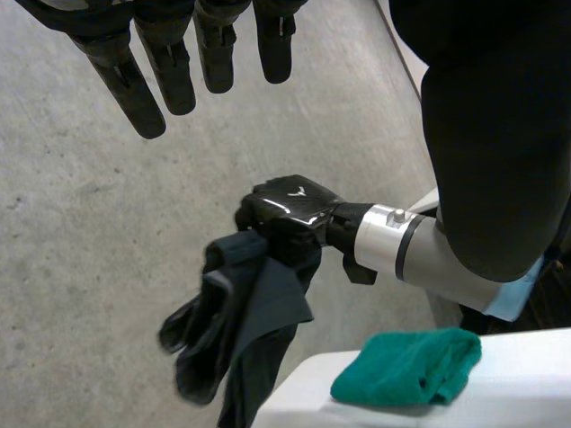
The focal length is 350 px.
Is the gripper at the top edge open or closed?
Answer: Open, with fingers extended
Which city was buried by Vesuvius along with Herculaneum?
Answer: Pompeii
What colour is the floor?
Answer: The floor is grey.
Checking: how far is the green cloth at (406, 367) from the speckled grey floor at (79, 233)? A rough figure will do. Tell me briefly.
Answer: That's roughly 24 in.
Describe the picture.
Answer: A black robotic hand on a silver and black arm holds a dark cloth above a grey floor, with a folded green cloth on a white surface nearby and another hand's black fingers at the top.
